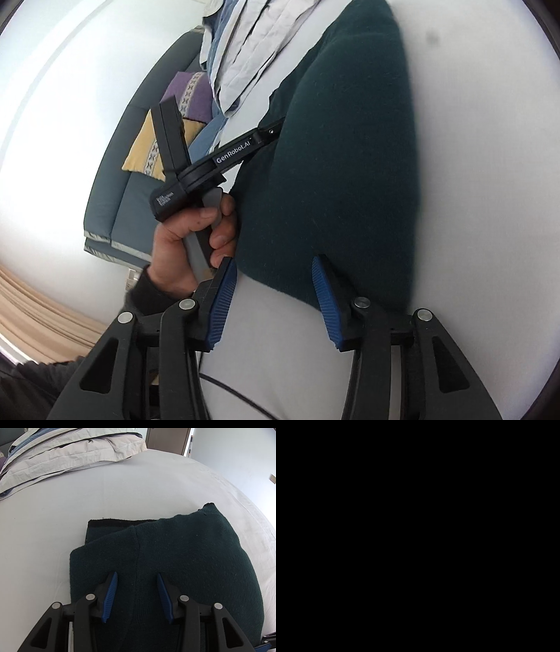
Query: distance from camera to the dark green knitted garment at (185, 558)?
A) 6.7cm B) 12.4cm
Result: B
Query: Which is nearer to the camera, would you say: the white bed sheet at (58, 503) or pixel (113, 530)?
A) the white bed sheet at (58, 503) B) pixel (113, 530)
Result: B
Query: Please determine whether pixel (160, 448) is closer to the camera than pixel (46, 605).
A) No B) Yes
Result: A
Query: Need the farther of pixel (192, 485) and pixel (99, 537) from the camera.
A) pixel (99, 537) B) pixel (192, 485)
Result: B
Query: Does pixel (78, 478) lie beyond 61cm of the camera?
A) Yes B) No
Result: B
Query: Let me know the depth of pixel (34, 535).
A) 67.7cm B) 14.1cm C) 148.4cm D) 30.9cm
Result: B
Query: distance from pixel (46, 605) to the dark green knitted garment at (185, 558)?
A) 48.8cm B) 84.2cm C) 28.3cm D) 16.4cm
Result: D
